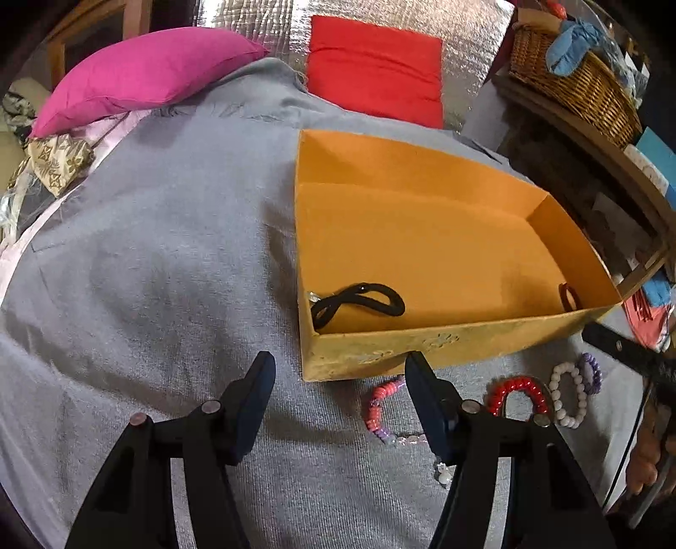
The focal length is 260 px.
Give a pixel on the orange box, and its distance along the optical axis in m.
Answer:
[424,347], 0.115 m

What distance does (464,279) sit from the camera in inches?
8.05

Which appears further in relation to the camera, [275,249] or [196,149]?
[196,149]

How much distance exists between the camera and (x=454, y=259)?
0.217 m

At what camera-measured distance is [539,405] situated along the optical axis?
142mm

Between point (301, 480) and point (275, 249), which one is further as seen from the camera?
point (275, 249)

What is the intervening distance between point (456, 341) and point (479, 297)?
4.02 inches

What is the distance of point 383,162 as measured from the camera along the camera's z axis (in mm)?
236

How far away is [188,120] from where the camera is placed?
0.286 meters

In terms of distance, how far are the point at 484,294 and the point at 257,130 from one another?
0.354 m

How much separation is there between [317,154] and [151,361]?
0.718ft

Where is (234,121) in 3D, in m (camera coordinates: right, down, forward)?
(-0.155, -0.252, 0.307)

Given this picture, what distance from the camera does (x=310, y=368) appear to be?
0.388 ft

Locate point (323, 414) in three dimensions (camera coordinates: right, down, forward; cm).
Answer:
(-0.8, 7.0, 13.3)

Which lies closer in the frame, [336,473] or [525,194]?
[336,473]

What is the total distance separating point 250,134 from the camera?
0.301 m

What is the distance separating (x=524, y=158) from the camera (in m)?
0.751

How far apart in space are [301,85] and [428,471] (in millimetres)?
625
